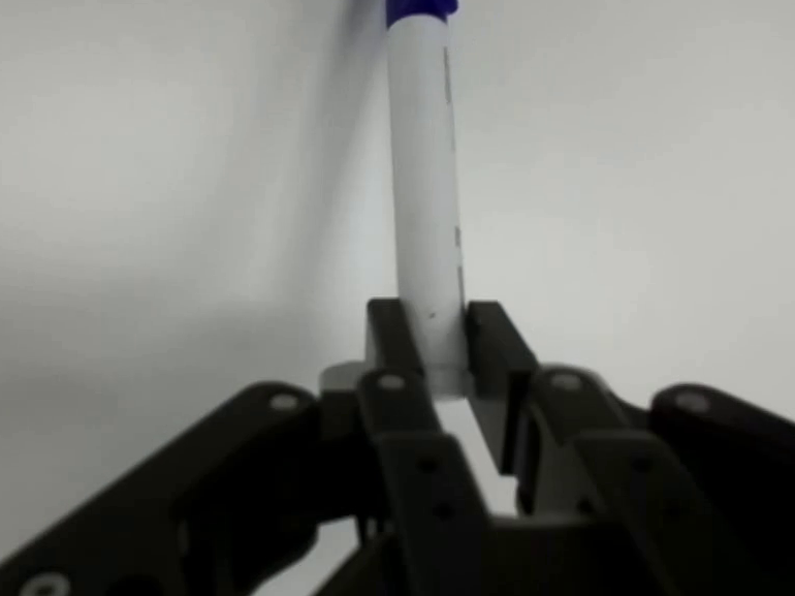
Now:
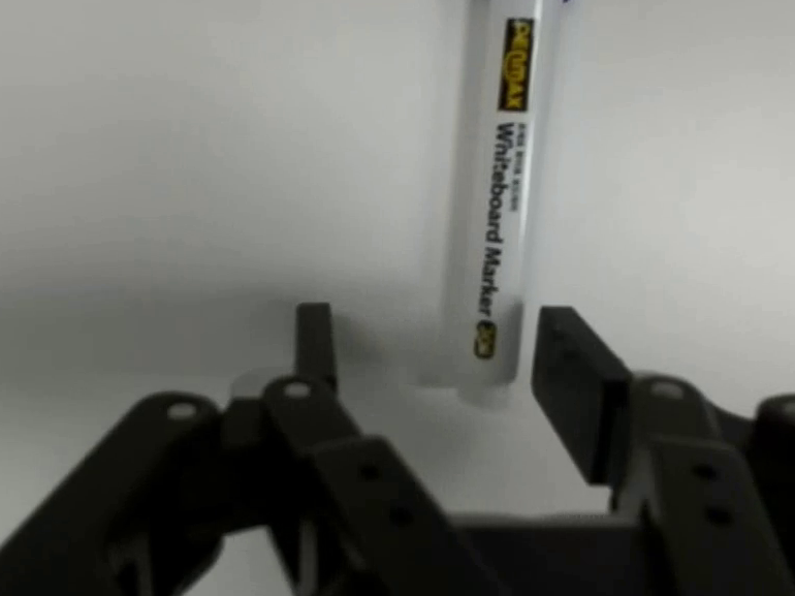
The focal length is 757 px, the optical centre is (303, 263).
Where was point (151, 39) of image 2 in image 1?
out of view
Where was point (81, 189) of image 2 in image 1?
out of view
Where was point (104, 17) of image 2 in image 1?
out of view
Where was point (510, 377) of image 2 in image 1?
moved
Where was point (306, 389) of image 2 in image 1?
on the gripper
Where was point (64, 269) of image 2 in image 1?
out of view
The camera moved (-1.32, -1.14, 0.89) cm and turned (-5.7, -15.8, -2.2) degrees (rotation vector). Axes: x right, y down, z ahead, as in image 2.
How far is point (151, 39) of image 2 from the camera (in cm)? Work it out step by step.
Match in image 1: out of view, so can't triangulate
Depth ≈ 15.3 cm
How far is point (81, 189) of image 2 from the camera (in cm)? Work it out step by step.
Match in image 1: out of view, so can't triangulate
Depth ≈ 15.6 cm
